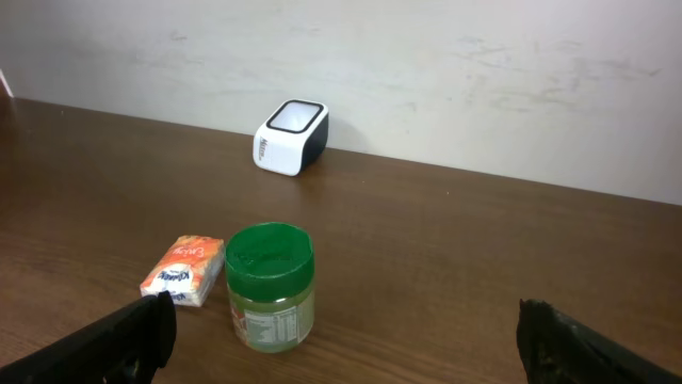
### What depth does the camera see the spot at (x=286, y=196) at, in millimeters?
502 millimeters or so.

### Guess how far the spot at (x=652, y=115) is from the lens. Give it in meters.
It's about 0.491 meters away.

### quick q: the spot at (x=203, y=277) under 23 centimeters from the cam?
no

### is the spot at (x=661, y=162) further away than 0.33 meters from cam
yes

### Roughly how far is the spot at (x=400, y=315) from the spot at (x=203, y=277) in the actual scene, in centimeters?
Just about 18.5 centimeters.

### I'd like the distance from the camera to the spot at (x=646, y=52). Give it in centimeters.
Roughly 45.9 centimeters from the viewpoint.

